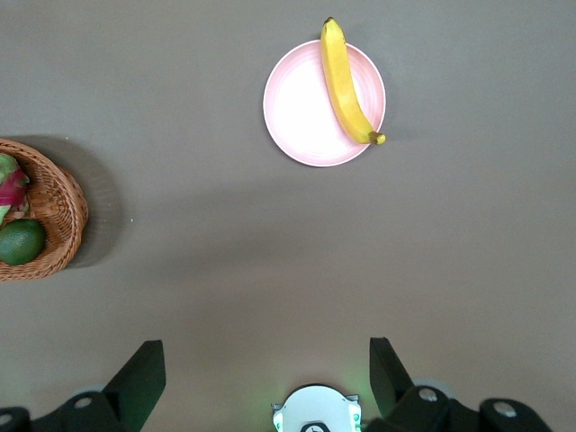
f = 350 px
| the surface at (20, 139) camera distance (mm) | 608 |
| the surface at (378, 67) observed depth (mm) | 561 |
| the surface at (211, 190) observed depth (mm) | 622 |
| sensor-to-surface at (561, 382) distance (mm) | 696 |
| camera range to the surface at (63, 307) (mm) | 691 |
